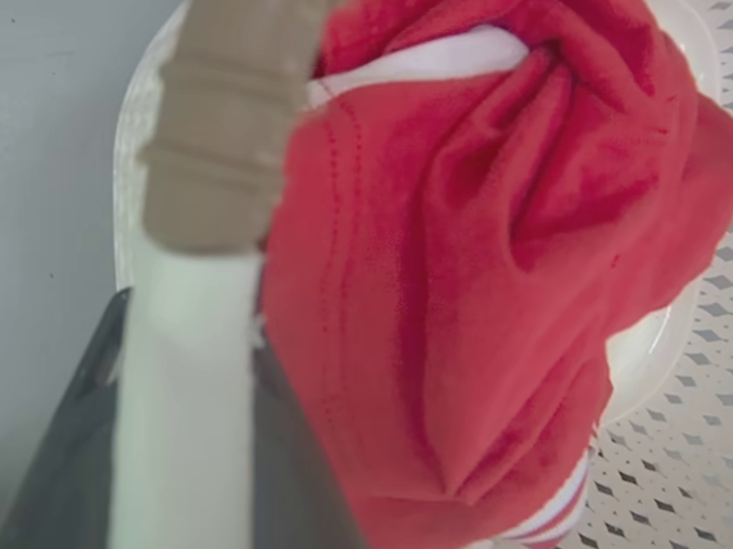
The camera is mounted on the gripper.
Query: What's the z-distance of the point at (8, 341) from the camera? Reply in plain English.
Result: 416 mm or so.
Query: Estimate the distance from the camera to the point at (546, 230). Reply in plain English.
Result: The point at (546, 230) sits about 159 mm away.
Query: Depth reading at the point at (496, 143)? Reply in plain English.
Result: Somewhere near 160 mm.
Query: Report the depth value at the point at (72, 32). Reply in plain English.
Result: Its depth is about 393 mm.
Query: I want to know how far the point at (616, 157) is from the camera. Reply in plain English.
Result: 167 mm, roughly.
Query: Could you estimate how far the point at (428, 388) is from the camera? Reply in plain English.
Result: It's roughly 149 mm from the lens.
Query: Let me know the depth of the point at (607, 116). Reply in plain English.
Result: About 166 mm from the camera.
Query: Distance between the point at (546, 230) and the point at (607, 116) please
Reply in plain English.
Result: I'd say 32 mm.
